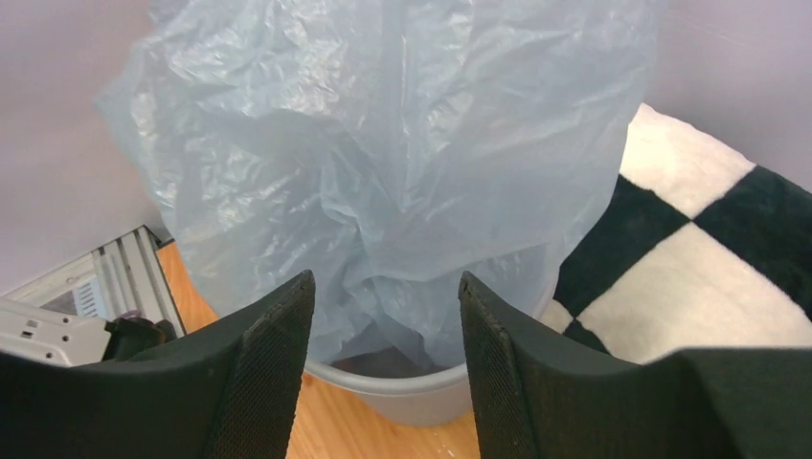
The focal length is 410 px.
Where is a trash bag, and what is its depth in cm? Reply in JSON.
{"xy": [371, 142], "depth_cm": 16.6}
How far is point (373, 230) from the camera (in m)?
0.189
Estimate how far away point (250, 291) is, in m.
0.204
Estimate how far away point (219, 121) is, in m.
0.164
